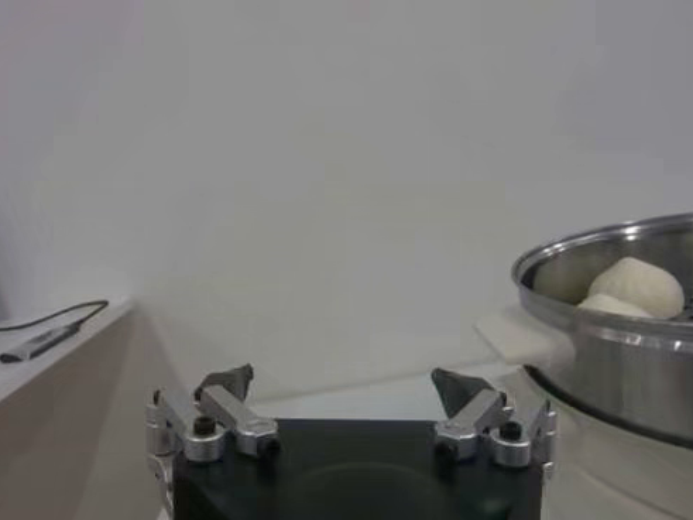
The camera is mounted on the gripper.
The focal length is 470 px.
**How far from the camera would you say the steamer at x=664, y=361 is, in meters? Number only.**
0.261

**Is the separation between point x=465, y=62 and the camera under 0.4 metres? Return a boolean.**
False

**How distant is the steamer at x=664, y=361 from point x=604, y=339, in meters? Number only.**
0.032

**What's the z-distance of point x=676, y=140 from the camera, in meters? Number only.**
0.647

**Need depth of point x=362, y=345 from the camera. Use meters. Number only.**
0.706

